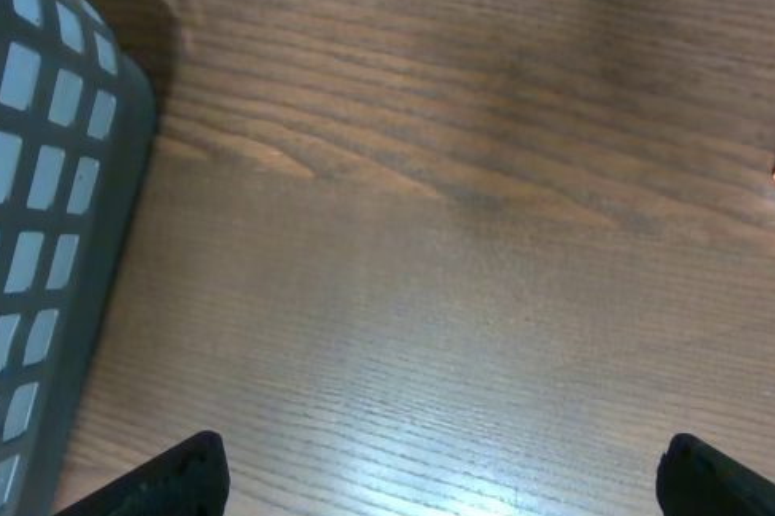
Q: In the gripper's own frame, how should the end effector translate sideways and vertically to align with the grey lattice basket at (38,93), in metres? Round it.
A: Aligning the claw with the grey lattice basket at (38,93) in gripper coordinates takes 0.16 metres left and 0.05 metres up.
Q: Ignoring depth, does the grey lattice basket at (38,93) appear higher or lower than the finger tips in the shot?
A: In the shot, the grey lattice basket at (38,93) appears higher than the finger tips.
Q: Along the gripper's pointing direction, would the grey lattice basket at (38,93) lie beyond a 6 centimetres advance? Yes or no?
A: yes
